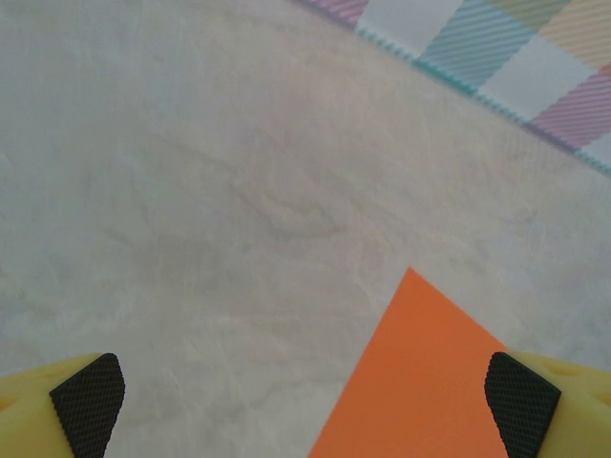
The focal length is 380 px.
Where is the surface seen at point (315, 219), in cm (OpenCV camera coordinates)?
(1.2, -0.8, 30.0)

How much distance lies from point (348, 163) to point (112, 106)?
0.641ft

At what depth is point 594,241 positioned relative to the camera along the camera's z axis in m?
0.421

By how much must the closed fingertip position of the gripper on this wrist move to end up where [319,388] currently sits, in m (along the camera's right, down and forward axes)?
(0.012, 0.071, 0.156)

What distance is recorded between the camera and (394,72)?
1.351 ft

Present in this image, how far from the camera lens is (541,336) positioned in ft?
1.106

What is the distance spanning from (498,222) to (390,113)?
15.6cm

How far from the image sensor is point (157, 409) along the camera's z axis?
8.34 inches

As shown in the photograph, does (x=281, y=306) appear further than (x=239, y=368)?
Yes

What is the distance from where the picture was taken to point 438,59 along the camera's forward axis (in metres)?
0.442

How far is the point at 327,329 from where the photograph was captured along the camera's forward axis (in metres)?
0.267

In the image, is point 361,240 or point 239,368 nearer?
point 239,368

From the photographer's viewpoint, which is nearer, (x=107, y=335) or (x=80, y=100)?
(x=107, y=335)

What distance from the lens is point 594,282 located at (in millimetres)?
393

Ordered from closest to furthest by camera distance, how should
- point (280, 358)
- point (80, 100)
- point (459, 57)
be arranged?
point (280, 358) → point (80, 100) → point (459, 57)

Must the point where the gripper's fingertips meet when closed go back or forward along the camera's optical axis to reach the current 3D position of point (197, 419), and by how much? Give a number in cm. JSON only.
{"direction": "forward", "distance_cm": 12.4}

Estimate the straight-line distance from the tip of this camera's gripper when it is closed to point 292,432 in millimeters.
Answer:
167

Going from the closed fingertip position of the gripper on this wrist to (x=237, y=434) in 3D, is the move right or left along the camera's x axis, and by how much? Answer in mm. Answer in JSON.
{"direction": "left", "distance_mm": 38}

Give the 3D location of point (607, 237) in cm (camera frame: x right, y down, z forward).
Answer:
(35.9, 0.8, 43.3)

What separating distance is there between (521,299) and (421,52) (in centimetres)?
29.7

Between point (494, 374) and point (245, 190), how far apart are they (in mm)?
226

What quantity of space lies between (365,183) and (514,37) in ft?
0.824

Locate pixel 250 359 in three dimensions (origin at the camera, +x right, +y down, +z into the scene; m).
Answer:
(-0.032, 0.083, 0.241)

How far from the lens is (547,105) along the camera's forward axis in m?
0.457

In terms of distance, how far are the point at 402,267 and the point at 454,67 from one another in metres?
0.281

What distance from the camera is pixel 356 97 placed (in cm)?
37.3

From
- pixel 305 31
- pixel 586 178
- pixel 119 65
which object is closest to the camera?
pixel 119 65
